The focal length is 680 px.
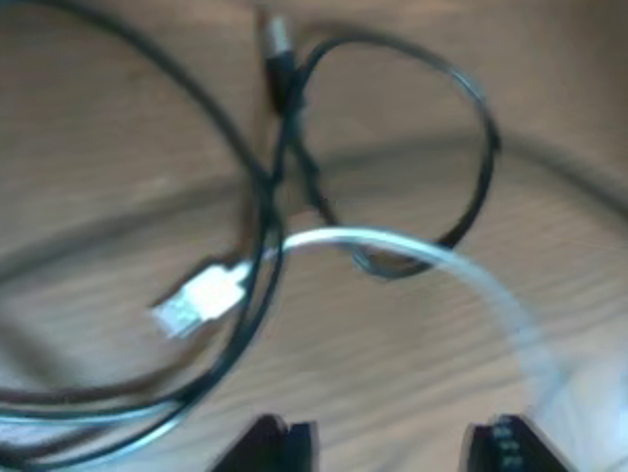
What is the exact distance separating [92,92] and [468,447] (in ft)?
0.692

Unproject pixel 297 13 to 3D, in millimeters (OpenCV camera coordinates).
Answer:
(-6, -86, 261)

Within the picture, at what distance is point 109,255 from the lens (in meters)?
0.227

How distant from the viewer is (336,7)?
0.883 ft

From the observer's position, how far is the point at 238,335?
248mm

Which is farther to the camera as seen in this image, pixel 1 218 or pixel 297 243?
pixel 297 243

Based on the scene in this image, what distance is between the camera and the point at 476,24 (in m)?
0.306

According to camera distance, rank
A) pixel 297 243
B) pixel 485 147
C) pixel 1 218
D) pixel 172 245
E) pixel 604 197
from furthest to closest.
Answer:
pixel 604 197
pixel 485 147
pixel 297 243
pixel 172 245
pixel 1 218

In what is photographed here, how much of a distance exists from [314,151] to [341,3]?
0.062 m

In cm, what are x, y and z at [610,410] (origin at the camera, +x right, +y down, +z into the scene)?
(15.9, 9.3, 34.9)

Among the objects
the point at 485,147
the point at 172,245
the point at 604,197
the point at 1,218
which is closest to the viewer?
the point at 1,218

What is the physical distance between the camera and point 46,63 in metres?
0.218

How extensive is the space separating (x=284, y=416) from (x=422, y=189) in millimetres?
109

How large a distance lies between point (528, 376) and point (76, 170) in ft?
0.725

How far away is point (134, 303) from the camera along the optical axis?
23.0 centimetres

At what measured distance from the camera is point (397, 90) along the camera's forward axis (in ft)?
0.930

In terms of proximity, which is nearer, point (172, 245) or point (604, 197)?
point (172, 245)

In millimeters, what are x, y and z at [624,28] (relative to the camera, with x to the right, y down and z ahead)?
(176, -118, 362)

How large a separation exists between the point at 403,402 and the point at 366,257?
0.207ft

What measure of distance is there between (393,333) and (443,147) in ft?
0.277

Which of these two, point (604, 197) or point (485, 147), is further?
point (604, 197)

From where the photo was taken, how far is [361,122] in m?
0.274

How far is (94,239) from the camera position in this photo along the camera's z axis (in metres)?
0.225
